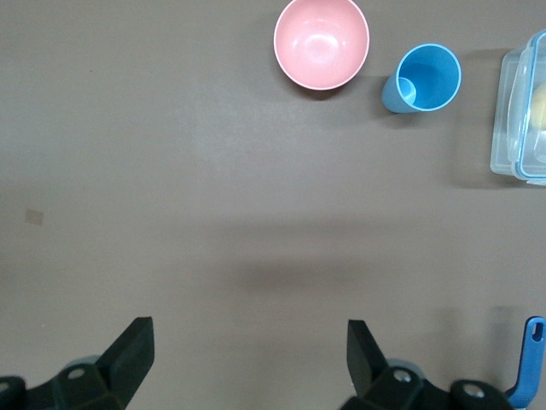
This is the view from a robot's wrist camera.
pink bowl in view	YES
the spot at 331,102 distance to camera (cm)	52.8
